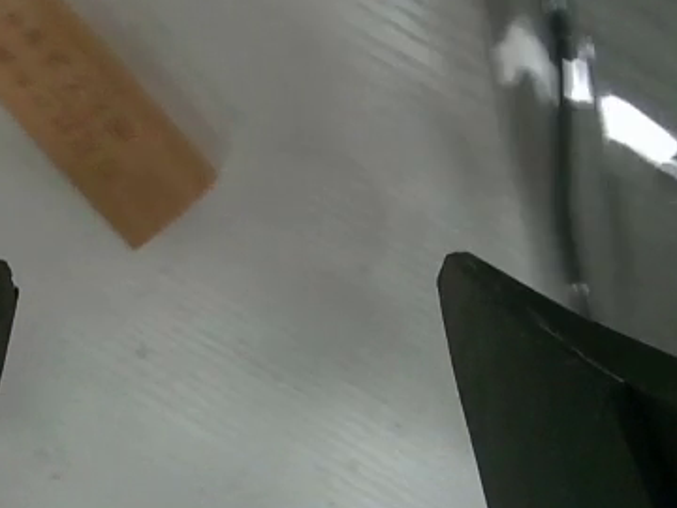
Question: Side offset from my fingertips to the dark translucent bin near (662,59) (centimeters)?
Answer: Right: 10.0 cm

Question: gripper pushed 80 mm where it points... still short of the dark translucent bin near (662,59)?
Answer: No

